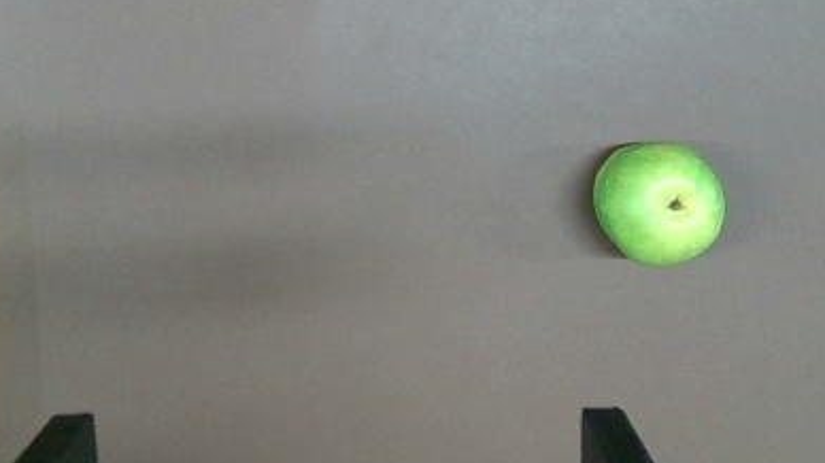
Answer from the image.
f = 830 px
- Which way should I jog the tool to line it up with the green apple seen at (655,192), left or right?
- right
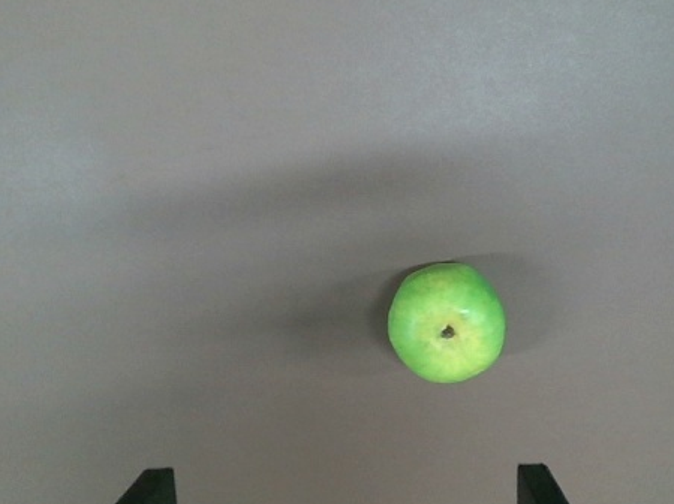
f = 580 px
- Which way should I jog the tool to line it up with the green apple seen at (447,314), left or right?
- right
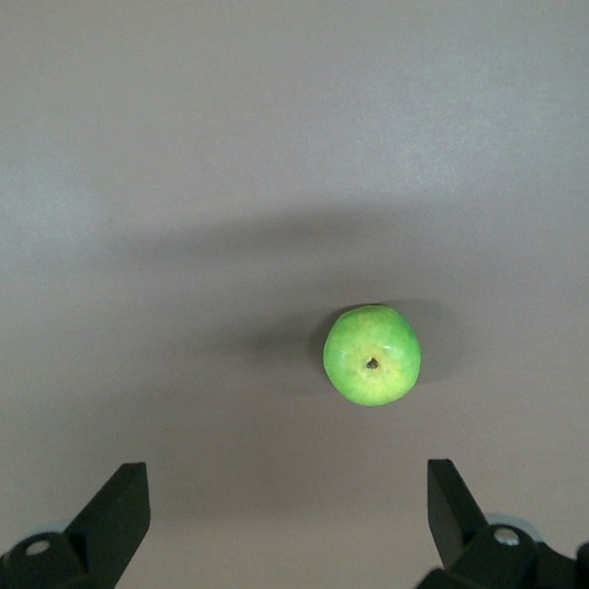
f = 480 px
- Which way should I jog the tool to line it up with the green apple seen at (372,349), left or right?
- right
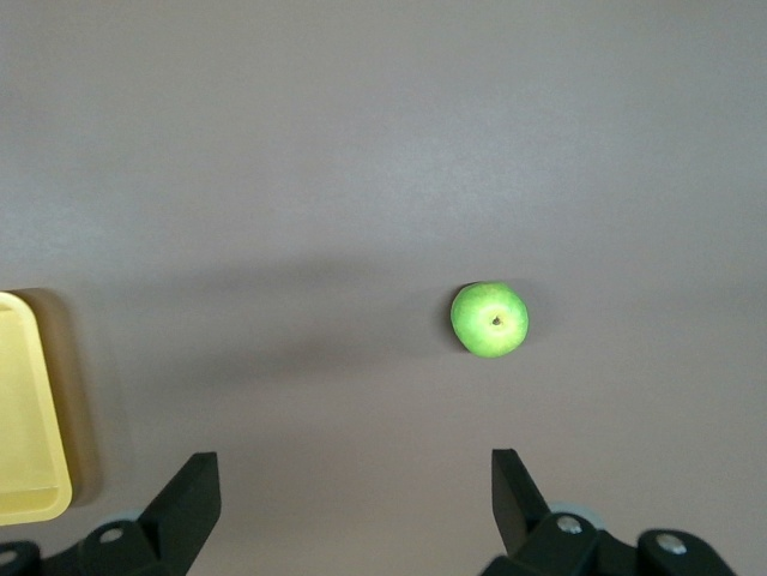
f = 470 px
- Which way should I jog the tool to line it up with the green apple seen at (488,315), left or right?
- right
